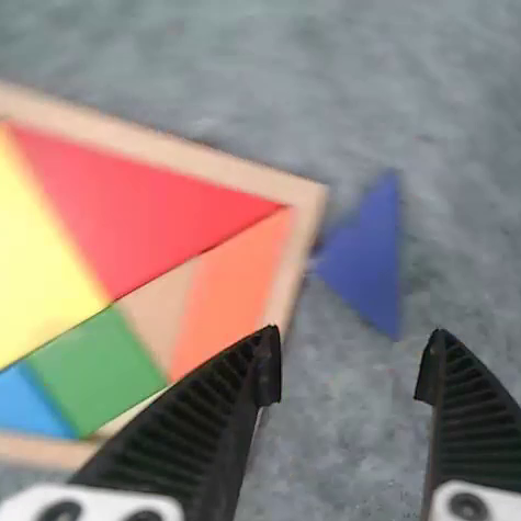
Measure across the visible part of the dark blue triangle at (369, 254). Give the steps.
Real size ≈ 3.4 cm
Opposite edges: (316, 254), (399, 255)
Size in the image = sqrt((399 - 316)^2 + (255 - 254)^2) = 83 px
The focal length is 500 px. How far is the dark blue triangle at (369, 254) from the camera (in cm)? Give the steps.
Distance from the camera = focal length * real size / size in the image = 500 * 3.4 / 83 = 20.5 cm
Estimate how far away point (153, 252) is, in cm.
18.0
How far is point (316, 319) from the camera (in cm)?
19.9
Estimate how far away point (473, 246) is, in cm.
20.4
